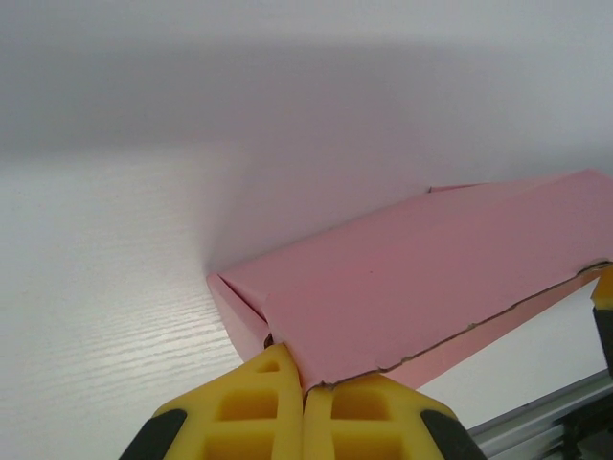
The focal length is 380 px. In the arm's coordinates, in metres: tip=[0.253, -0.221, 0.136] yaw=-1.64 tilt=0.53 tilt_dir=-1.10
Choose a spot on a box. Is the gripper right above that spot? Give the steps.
Box: at (431, 278)
Going straight down, the gripper lands at: (208, 256)
Error right in the picture ≈ 0.036 m
Error up in the picture ≈ 0.019 m, after correcting for the viewing angle (in raw pixels, the point is below the landing spot)
Picture right, in the arm's axes = (cos(yaw), sin(yaw)) = (cos(-1.64), sin(-1.64)) = (-0.069, -0.998)
Picture up, in the arm's axes = (-sin(yaw), cos(yaw)) = (0.998, -0.069)
Move = error right × picture right + error up × picture up = 0.036 × (-0.069, -0.998) + 0.019 × (0.998, -0.069) = (0.016, -0.037) m
New position = tip + move = (0.253, -0.221) + (0.016, -0.037) = (0.269, -0.258) m
Distance to move = √(0.016² + (-0.037)²) = 0.040 m
Lined up (within 0.02 m)? 0.040 ≥ 0.02, so no
